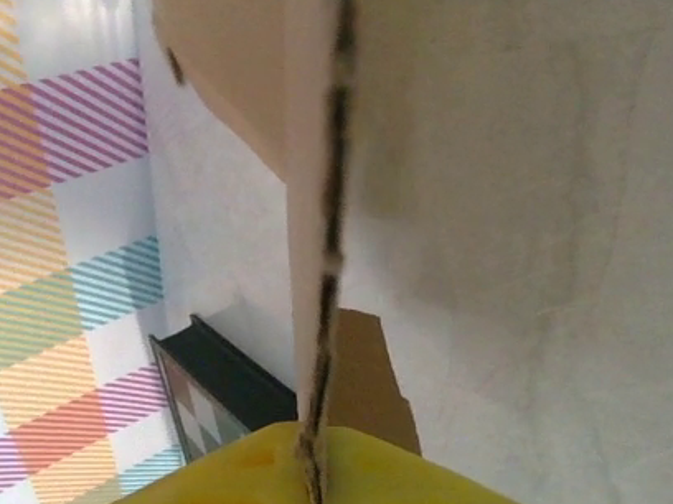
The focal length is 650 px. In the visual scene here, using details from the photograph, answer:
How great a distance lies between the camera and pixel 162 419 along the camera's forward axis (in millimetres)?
761

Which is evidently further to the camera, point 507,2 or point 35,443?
point 35,443

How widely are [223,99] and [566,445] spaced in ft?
0.825

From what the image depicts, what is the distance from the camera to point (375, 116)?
27.5cm

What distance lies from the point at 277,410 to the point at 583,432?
0.234 m

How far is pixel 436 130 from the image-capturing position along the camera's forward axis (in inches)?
9.87

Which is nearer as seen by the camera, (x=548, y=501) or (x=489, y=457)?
(x=548, y=501)

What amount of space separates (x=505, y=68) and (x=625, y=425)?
132 millimetres

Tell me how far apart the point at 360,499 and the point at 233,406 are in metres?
0.397

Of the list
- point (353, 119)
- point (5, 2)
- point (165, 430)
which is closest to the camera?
point (353, 119)

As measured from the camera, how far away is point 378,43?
256mm

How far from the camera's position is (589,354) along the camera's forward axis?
0.237m

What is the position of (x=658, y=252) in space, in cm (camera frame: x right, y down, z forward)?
(9.7, 0.0, 19.9)

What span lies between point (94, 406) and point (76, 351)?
0.095m

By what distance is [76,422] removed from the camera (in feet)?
2.174

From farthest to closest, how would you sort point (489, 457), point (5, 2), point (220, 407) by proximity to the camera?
point (220, 407) > point (5, 2) > point (489, 457)

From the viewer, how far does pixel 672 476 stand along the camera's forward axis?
0.230 m

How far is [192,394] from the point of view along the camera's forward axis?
1.681 ft

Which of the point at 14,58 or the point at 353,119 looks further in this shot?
the point at 14,58

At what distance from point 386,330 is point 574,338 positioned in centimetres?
11.3

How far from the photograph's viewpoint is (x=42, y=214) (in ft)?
1.576

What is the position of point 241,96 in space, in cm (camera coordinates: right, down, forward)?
(-5.3, -8.7, 35.4)

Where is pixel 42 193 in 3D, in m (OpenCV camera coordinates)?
(-0.219, -0.044, 0.469)
